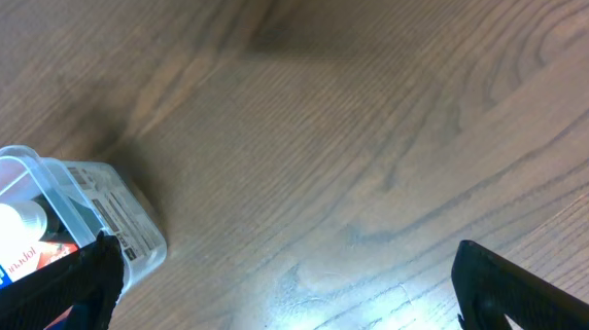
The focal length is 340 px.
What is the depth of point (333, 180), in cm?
28.8
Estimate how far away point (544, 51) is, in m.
0.271
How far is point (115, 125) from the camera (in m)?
0.312
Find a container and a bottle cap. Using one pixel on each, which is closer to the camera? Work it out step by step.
Container: at (80, 187), depth ~ 24.4 cm
Bottle cap: at (12, 223), depth ~ 19.9 cm
Depths: 19.9 < 24.4
Closer to the camera: bottle cap
